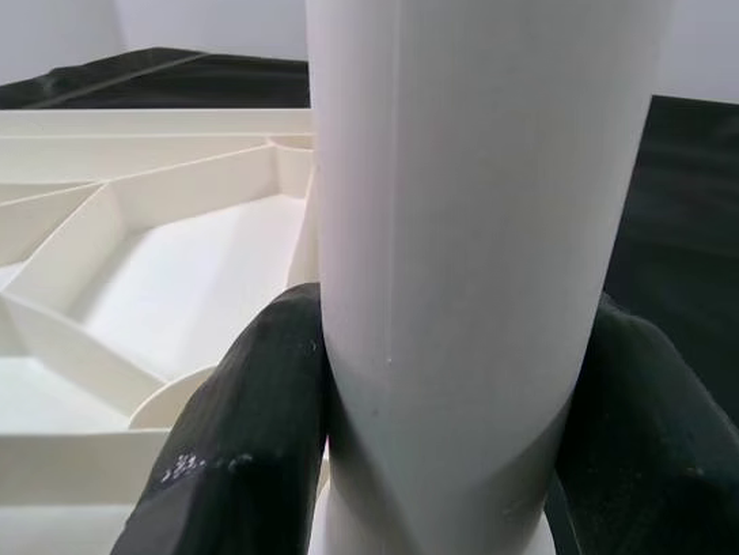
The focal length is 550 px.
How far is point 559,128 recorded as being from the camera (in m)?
0.051

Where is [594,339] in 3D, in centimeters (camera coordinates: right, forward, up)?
(2.9, 7.0, -0.8)

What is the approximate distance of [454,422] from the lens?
0.208 feet

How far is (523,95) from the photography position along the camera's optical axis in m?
0.050

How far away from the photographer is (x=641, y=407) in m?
0.061

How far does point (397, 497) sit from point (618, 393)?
0.100 ft

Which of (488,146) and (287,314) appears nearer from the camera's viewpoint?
(488,146)

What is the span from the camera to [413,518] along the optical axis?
2.86 inches

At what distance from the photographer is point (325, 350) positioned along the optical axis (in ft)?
0.237

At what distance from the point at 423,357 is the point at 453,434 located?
0.011m

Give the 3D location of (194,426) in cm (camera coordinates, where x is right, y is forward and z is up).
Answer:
(-2.0, 6.3, -1.7)

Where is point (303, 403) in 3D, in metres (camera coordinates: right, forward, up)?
(-0.008, 0.064, -0.014)

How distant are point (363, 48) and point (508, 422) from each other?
0.044 metres

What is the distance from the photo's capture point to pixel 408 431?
65 mm

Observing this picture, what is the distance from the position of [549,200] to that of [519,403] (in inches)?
0.95

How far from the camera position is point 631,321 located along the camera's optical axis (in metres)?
0.072

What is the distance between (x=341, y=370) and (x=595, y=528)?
0.123ft

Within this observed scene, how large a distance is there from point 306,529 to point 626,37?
6.5 cm

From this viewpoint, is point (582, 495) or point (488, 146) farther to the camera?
point (582, 495)

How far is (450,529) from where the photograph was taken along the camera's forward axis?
73 millimetres
